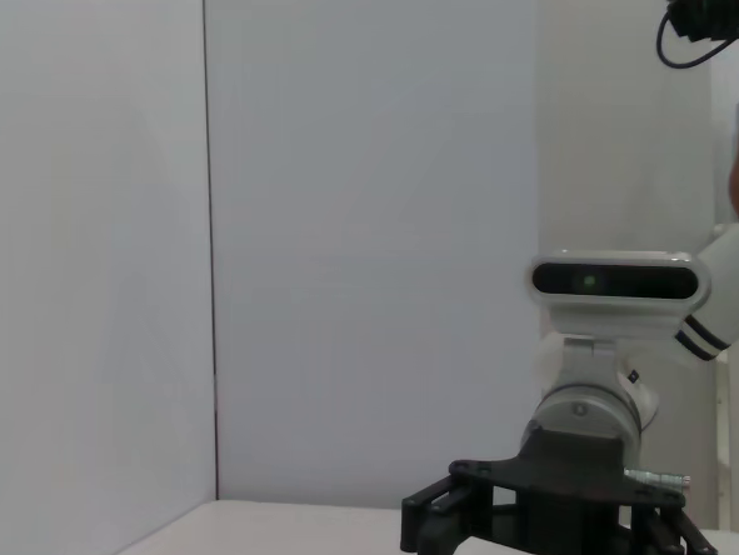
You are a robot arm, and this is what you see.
Seen from the camera, which is farther off, the spot at pixel <574, 133> or the spot at pixel <158, 441>?
=> The spot at pixel <574, 133>, I'd say.
depth of the spot at pixel <442, 428>
=> The camera is 85.1 cm from the spot at pixel <442, 428>.
Can you tell if the spot at pixel <493, 168> is more than 130 cm away from the camera?
=> No
What's the depth to the spot at pixel <464, 301>?
=> Roughly 84.7 cm from the viewpoint.
Less than 200 cm from the camera: is that where the spot at pixel <424, 475> is?
=> Yes
Camera distance of the spot at pixel <265, 308>?
=> I'd estimate 90.2 cm.
Checking: how far is the spot at pixel <464, 301> from the spot at pixel <574, 133>?
=> I get 72.9 cm.
